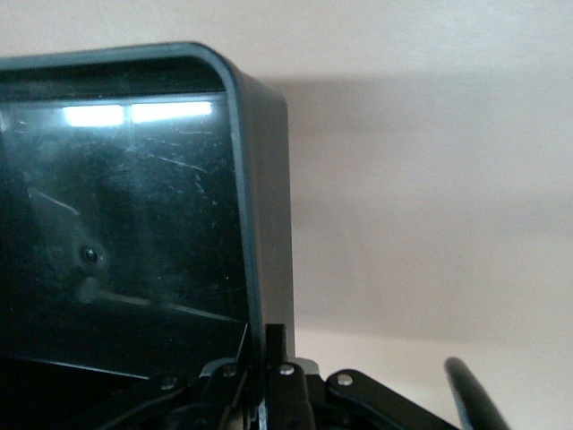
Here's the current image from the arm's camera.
I need the actual distance from the spot at pixel <111, 93> to the spot at pixel <102, 216>, not the on-screen one. Answer in inches. Roughly is fine.
approx. 3 in
I need the actual distance from the spot at pixel <465, 88> to the spot at pixel <62, 283>, not the on-screen one. Answer in inches. Roughly is fine.
approx. 13 in
I need the actual distance from the spot at pixel <235, 381> to the spot at pixel <56, 201>, not the on-screen one. Answer in inches. Roughly is fine.
approx. 8 in
Does the spot at pixel <235, 381> fall at a range of less than 3 in from the camera? True or false?
false
So how far away from us is the spot at pixel <102, 216> in this picture, in inches? Roughly is fine.
approx. 9 in
